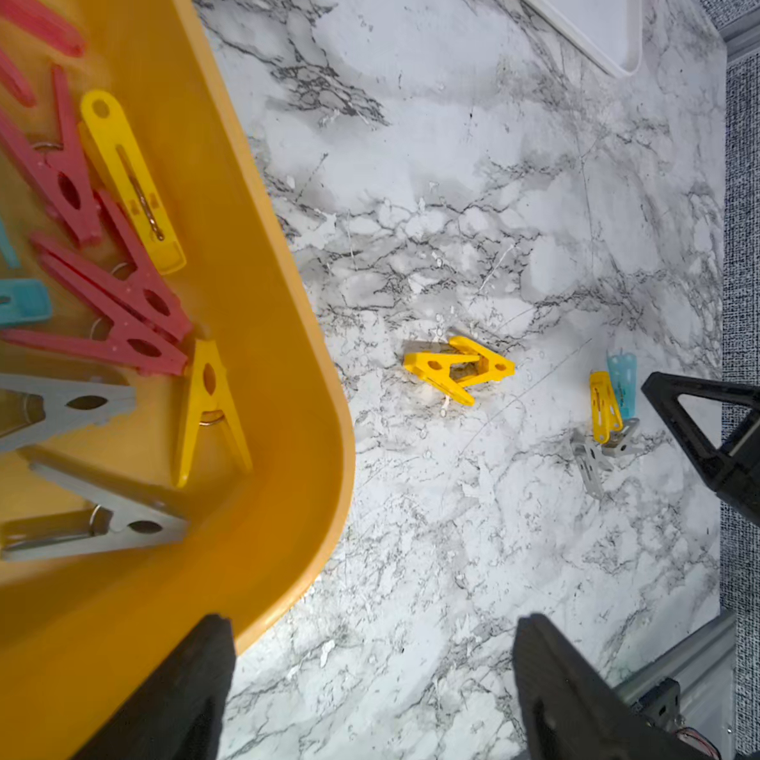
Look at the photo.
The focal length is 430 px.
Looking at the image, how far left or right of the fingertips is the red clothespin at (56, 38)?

Around 10.3 centimetres left.

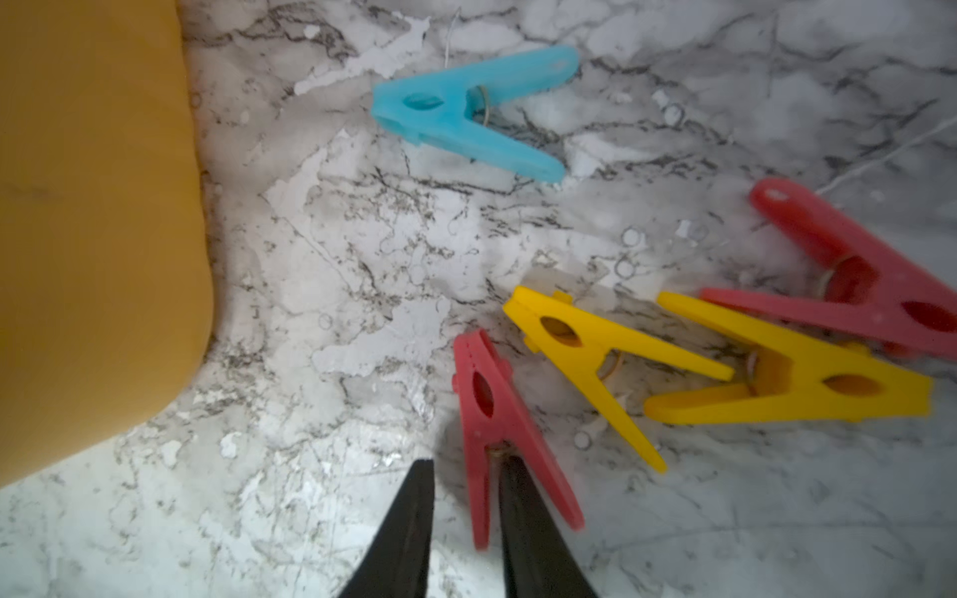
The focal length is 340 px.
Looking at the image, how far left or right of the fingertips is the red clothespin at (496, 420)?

Around 0.7 centimetres right.

